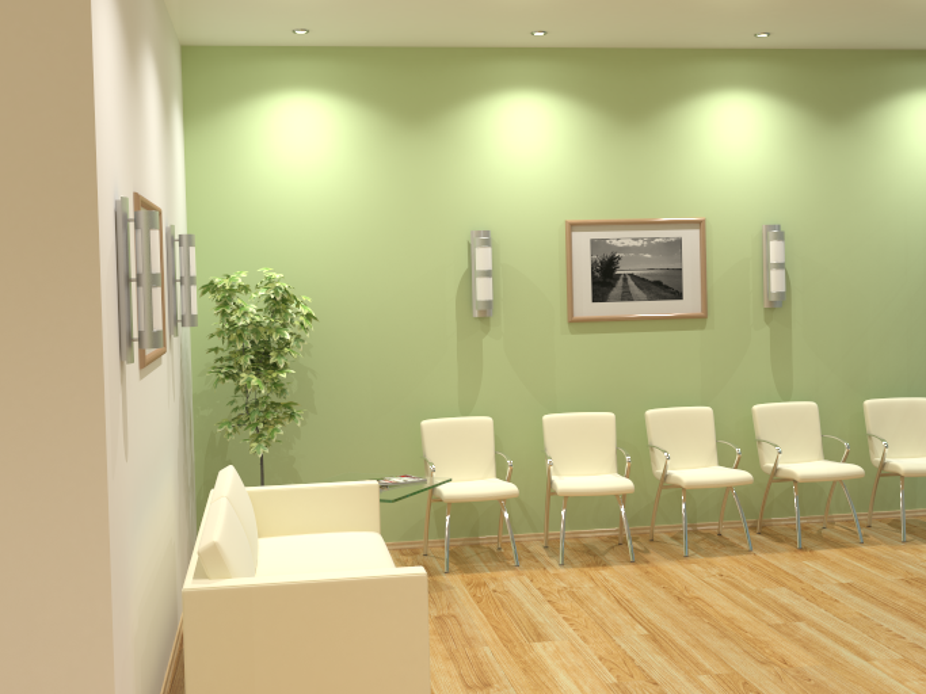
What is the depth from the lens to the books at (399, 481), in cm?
707.7
